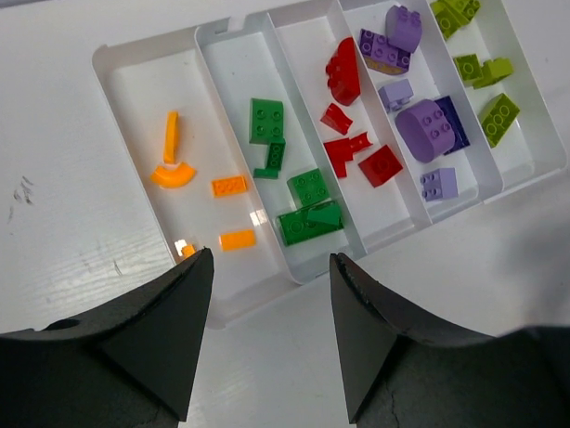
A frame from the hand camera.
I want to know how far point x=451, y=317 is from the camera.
40.6 cm

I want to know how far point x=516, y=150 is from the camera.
45.1 cm

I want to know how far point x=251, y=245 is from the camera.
35.5 cm

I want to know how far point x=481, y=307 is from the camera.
41.6 cm

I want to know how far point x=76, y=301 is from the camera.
32.2 cm

